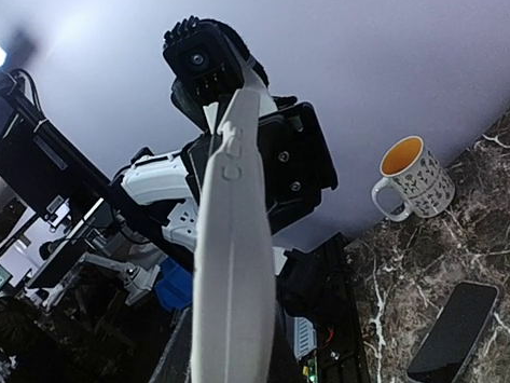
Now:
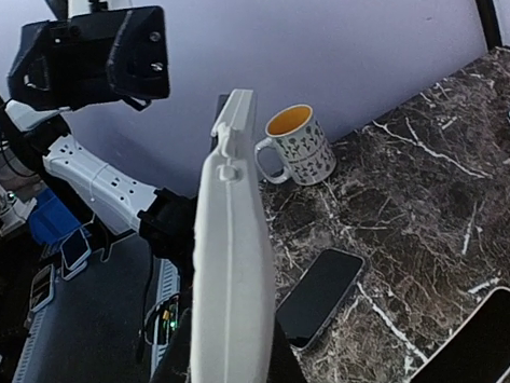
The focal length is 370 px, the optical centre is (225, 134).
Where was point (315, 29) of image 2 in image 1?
[407, 55]
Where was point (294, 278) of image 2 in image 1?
[431, 318]
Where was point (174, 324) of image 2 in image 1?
[313, 378]
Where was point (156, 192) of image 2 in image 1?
[286, 253]
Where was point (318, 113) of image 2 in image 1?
[428, 139]
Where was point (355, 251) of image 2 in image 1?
[488, 281]
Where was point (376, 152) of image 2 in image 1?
[493, 169]
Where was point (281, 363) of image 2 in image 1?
on the gripper
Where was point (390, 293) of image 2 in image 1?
out of view
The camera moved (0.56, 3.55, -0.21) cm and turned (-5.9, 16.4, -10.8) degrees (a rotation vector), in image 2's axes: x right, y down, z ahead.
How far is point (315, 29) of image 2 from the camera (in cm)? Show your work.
Match in image 1: (407, 55)
Lens distortion: too large to triangulate
Depth by eye ≈ 66.3 cm
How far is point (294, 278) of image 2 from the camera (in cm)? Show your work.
Match in image 1: (431, 318)
Lens distortion: too large to triangulate
Depth by eye ≈ 48.4 cm
